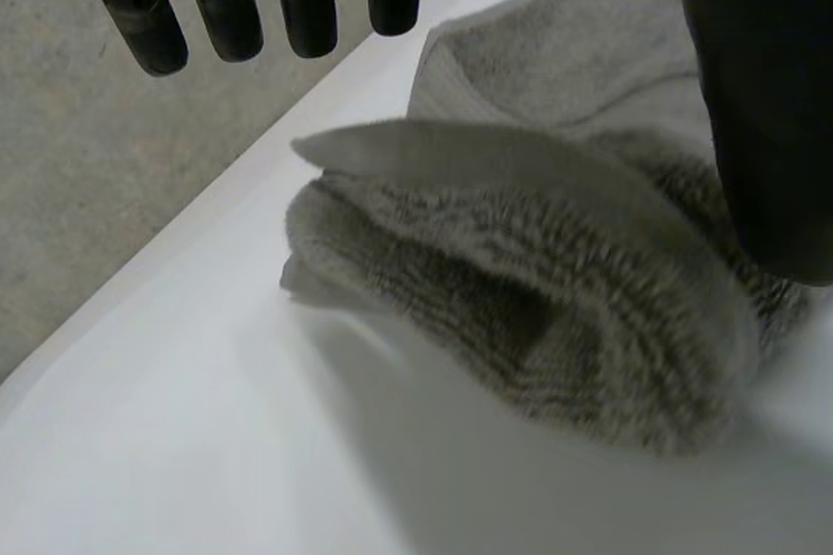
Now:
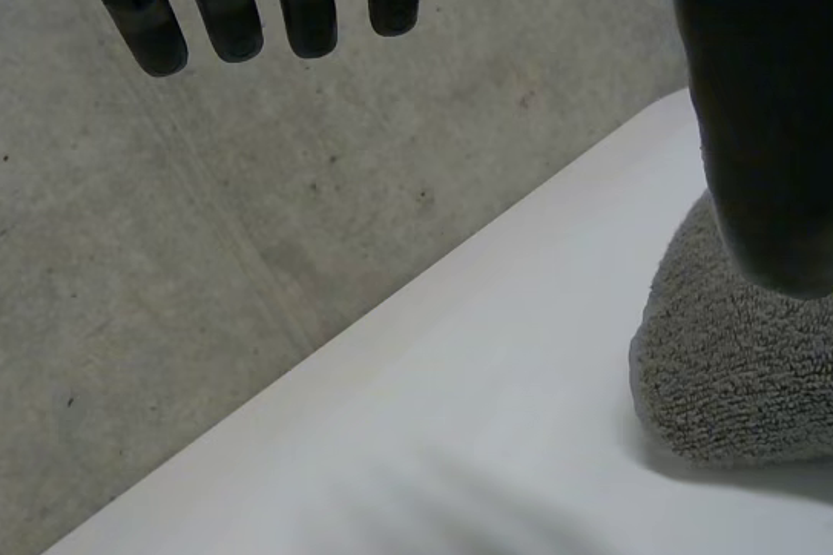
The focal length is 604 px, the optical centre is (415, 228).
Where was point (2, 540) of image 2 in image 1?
[154, 192]
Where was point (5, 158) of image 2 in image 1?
out of view
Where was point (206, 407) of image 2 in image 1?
[304, 68]
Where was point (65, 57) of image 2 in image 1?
out of view
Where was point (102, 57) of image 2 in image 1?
out of view
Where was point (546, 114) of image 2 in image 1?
out of view
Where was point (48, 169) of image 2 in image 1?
out of view
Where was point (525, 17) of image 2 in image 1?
out of view
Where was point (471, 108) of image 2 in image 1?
out of view
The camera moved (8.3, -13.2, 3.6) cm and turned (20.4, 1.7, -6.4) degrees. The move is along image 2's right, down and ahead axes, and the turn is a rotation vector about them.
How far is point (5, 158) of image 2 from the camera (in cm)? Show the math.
Match in image 1: out of view, so can't triangulate
Depth by eye ≈ 53.9 cm
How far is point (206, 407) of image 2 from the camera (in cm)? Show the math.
Match in image 1: (304, 68)
Lens distortion: small
Without the rotation = (304, 68) rotated by (-20.4, -1.7, 6.4) degrees = (295, 274)
Shift in y = 274 − 407 = -133 px
Pixels from centre = 274 − 228 = 46 px
Depth = (focal length × move down − pixels from centre × move ahead) / shift = (604 × (-13.2) − 46 × 3.6) / (-133) = (-7972.8 − 165.6) / (-133) = -8138.4 / (-133) = 61.2 cm
